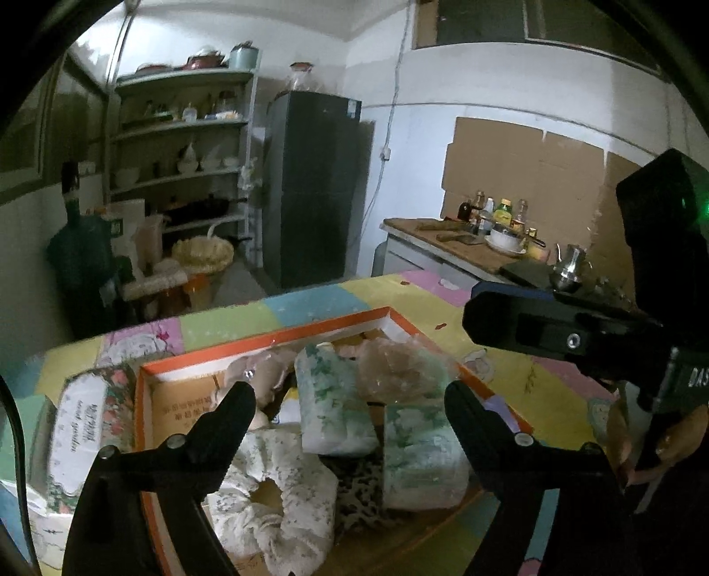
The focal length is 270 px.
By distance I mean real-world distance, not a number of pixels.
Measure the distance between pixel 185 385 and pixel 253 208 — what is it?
79.59 inches

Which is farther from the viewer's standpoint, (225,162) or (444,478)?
(225,162)

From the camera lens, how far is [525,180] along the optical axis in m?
1.03

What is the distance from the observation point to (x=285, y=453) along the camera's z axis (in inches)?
6.31

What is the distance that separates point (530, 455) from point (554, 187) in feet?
4.54

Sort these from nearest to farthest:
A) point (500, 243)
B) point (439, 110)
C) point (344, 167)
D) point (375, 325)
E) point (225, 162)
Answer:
point (375, 325) → point (500, 243) → point (439, 110) → point (225, 162) → point (344, 167)

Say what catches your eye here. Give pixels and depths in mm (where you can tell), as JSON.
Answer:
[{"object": "pastel patchwork cloth", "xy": [310, 306], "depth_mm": 390}, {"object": "pale plush toy", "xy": [266, 377], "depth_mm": 209}, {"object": "crinkled clear plastic bag", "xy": [399, 363]}, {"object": "dark fridge", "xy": [317, 186], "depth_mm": 1765}, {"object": "floral tissue pack", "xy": [84, 426]}, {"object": "orange-rimmed cardboard box", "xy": [266, 344], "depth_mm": 268}]

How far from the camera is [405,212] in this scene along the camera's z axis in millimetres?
1794

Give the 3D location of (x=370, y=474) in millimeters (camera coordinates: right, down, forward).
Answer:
(12, 112, 160)

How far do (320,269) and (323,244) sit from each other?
8.60 inches

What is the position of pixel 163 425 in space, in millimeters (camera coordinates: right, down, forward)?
(-168, 104, 183)

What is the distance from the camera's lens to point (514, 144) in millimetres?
1007

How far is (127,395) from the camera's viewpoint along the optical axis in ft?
0.52

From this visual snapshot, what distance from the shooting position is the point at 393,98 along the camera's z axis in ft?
4.98

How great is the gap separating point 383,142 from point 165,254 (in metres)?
1.66

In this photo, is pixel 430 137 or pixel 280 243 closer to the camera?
pixel 430 137

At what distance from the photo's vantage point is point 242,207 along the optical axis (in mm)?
1731

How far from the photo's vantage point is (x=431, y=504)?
0.14m
